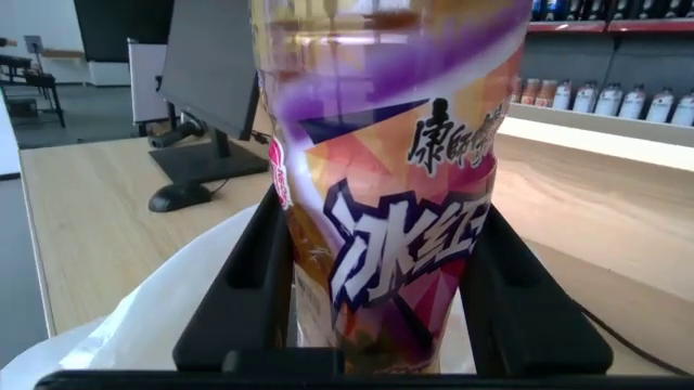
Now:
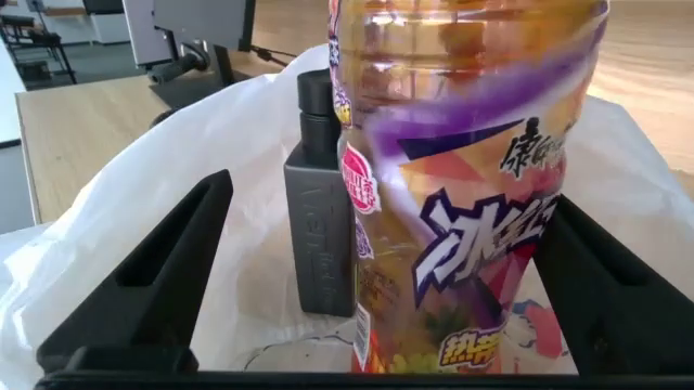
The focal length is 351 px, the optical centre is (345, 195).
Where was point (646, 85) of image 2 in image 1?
[578, 196]
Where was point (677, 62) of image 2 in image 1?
[598, 182]
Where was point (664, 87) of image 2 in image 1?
[590, 200]
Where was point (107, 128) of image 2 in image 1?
[109, 194]
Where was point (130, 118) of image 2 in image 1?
[131, 185]
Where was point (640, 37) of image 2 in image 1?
[570, 160]
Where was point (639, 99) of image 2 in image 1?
[573, 206]
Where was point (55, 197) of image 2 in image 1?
[61, 269]
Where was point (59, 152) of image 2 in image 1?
[62, 218]
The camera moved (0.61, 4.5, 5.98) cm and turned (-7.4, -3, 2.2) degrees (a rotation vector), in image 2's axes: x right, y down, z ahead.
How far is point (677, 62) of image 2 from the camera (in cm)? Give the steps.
Match in image 1: (598, 182)
Lens distortion: small
With the camera's turn undone = (598, 182) rotated by (7.4, 3, -2.2) degrees = (630, 124)
Disparity in y = 124 − 62 = 62 px
Pixels from centre = 124 − 195 = -71 px
Depth = (focal length × move down − pixels from centre × move ahead) / disparity = (351 × 4.5 − (-71) × 5.98) / 62 = (1579.5 − (-424.58)) / 62 = 2004.08 / 62 = 32.3 cm
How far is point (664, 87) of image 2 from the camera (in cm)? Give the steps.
Match in image 1: (590, 200)
Lens distortion: small
With the camera's turn undone = (590, 200) rotated by (7.4, 3, -2.2) degrees = (620, 144)
Disparity in y = 144 − 87 = 57 px
Pixels from centre = 144 − 195 = -51 px
Depth = (focal length × move down − pixels from centre × move ahead) / disparity = (351 × 4.5 − (-51) × 5.98) / 57 = (1579.5 − (-304.98)) / 57 = 1884.48 / 57 = 33.1 cm
